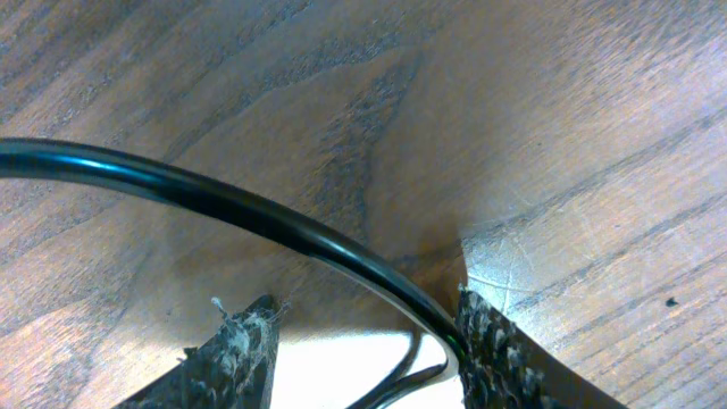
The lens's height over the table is 8.5cm.
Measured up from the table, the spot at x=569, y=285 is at 0.0cm.
